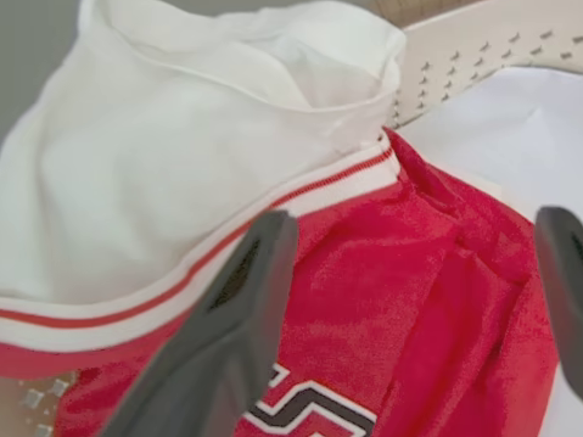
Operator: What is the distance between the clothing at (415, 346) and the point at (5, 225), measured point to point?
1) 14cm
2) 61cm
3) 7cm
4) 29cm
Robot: 1
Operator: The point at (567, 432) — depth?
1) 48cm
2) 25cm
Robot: 2
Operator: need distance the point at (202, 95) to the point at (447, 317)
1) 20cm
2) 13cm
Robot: 2
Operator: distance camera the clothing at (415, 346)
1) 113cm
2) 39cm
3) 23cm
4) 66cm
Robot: 3
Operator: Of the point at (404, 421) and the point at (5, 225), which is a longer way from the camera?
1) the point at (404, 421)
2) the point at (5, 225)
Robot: 1
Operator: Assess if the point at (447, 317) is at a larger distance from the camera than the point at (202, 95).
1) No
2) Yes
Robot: 2
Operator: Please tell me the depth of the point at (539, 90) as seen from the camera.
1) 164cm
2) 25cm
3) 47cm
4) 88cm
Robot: 2
